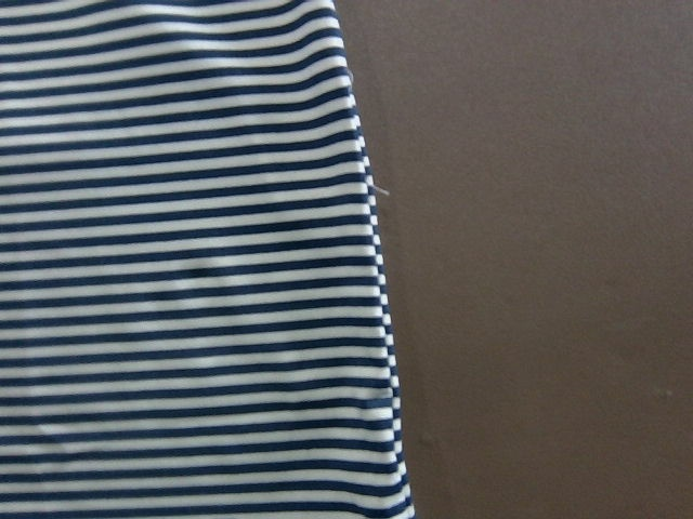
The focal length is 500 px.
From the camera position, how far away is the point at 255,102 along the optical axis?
0.545 feet

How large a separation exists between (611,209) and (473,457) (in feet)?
0.299

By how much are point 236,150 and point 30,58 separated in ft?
0.263

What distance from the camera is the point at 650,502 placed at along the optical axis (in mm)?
155

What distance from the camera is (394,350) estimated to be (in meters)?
0.162

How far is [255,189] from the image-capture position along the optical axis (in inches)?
6.48

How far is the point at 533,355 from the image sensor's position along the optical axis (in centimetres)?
16.0

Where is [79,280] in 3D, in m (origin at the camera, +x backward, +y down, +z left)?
(-0.167, 0.008, 0.090)

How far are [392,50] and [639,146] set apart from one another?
3.39 inches

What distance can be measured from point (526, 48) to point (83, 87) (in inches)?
5.87

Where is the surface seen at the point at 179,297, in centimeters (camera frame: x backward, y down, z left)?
(-16.5, 1.3, 5.5)

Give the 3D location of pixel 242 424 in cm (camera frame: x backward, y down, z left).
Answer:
(-16.1, 5.4, 3.4)

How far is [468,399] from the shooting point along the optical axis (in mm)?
160

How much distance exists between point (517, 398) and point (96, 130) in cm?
16.5

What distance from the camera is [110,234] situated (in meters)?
0.167

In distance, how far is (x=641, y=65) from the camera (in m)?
0.162

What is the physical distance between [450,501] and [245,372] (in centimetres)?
7.7

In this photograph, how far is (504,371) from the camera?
0.525 feet
